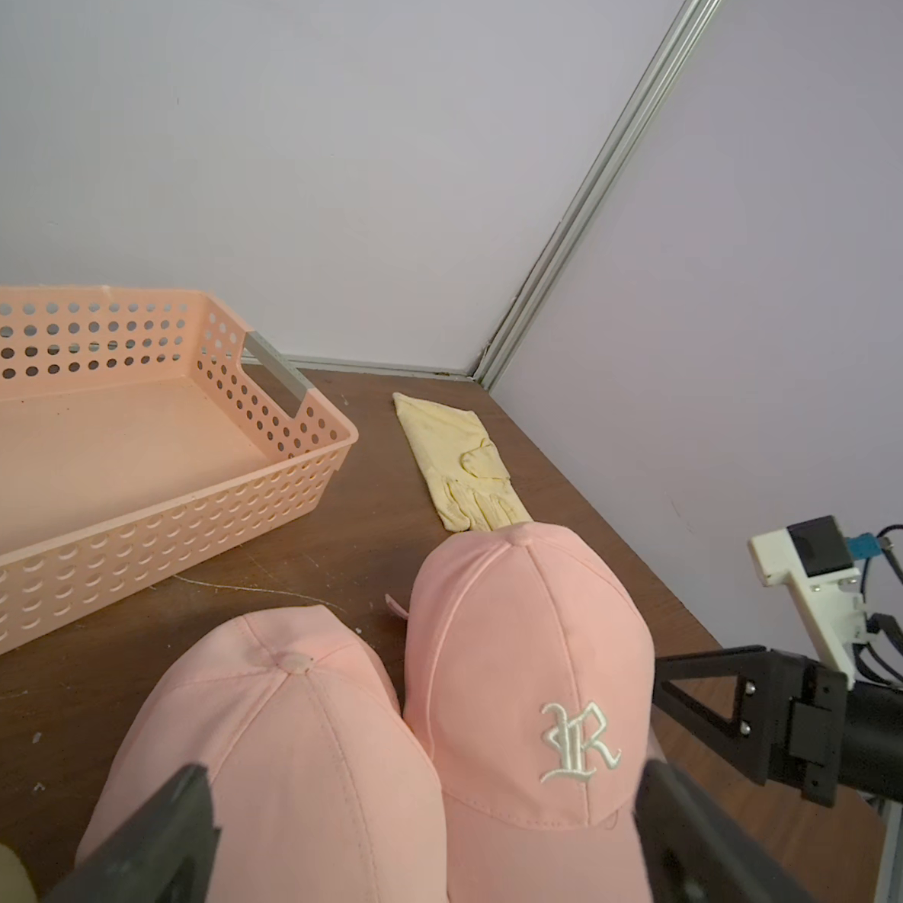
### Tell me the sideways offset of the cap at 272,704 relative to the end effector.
My estimate is 57mm left.

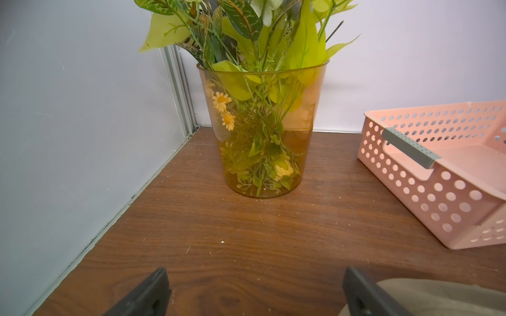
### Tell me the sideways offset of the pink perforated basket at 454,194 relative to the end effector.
My estimate is 212mm right.

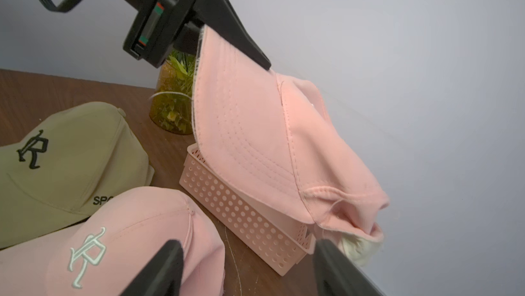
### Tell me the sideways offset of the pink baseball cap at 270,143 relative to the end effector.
My estimate is 22mm right.

